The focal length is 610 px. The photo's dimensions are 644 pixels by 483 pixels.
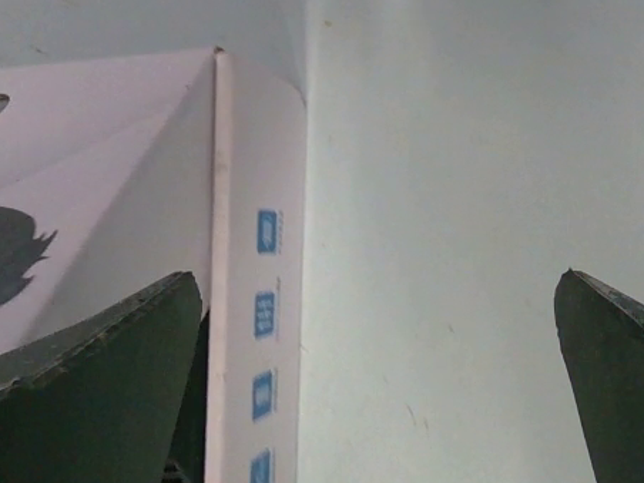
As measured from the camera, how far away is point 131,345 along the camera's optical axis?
0.374ft

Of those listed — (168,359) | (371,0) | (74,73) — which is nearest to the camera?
(168,359)

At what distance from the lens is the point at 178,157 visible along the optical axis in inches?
7.62

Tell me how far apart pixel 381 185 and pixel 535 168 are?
60 mm

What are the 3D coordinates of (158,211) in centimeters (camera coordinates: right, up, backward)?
(-4.8, 0.9, -18.6)

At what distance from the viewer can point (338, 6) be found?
0.826ft

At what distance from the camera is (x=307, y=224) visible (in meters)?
0.256

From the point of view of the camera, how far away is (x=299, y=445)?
0.840ft

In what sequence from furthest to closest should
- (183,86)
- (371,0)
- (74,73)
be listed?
(371,0)
(74,73)
(183,86)

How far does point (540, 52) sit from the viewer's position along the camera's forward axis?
0.218 meters

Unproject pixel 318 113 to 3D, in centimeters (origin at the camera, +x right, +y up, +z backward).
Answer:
(-0.1, 5.4, -25.5)

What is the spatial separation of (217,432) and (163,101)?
10.8 cm

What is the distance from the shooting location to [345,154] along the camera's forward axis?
0.818ft

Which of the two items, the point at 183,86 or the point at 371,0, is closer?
the point at 183,86

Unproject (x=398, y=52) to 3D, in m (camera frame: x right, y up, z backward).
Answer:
(0.031, 0.076, -0.241)

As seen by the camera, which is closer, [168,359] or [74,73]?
[168,359]

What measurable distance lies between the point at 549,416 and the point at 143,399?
154mm

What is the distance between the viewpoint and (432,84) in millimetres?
235

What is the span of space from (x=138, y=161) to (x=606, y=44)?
16.4 centimetres

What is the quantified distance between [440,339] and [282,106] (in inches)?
4.28

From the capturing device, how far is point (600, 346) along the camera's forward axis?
0.384 feet

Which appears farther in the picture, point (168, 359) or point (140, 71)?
point (140, 71)

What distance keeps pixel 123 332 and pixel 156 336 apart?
0.051 ft
